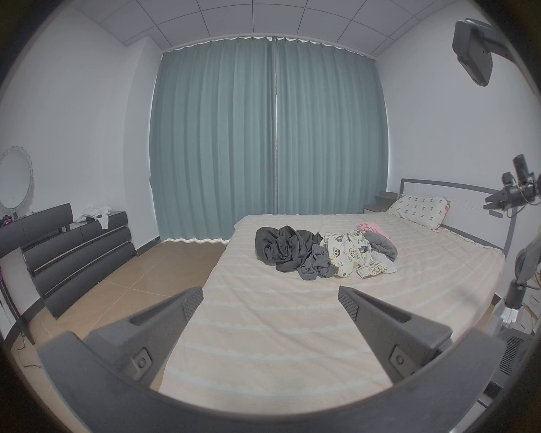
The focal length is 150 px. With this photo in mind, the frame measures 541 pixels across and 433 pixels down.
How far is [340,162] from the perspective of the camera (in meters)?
1.712

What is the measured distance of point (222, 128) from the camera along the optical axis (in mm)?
1526

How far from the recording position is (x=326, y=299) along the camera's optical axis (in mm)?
396

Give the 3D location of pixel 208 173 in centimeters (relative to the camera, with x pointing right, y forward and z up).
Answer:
(-74.6, 166.2, 52.4)

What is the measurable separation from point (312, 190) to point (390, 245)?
1.306 m

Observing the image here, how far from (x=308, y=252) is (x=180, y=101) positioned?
2222 mm

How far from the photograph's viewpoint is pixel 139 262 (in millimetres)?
1240

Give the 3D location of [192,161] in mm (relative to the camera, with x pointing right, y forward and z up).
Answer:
(-950, 1603, 681)

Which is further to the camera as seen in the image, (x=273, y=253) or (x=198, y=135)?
(x=198, y=135)

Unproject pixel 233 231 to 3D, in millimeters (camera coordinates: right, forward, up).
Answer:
(-473, 1846, -191)

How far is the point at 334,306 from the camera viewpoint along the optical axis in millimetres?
363

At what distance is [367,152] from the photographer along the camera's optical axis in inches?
66.79

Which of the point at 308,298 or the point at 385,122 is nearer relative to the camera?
the point at 308,298

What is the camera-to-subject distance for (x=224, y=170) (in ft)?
5.445

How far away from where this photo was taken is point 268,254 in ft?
2.001

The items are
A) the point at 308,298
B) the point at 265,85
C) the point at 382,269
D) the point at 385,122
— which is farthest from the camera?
the point at 385,122

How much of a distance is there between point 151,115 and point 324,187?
2525 mm

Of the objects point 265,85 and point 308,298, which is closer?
point 308,298

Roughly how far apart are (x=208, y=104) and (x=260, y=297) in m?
2.046

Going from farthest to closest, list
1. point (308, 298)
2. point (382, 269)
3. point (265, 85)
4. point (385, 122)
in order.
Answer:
point (385, 122) > point (265, 85) > point (382, 269) > point (308, 298)

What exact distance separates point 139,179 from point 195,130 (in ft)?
3.034

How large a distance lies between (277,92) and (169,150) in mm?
1529

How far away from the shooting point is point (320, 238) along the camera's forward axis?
2.553 feet
